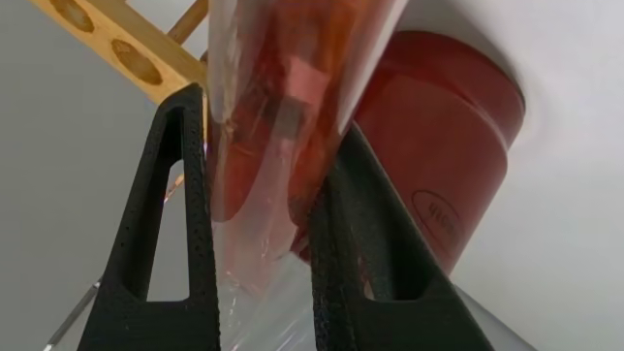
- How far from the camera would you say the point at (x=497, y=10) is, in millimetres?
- About 229 millimetres.
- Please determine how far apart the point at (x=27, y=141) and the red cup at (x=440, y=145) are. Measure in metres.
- About 0.272 metres.
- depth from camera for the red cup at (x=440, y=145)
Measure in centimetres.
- About 23.5 centimetres.
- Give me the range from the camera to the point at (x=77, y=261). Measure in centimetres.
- About 38.5 centimetres.
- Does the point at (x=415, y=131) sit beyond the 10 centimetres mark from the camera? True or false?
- True.
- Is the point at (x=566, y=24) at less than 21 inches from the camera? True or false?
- True.
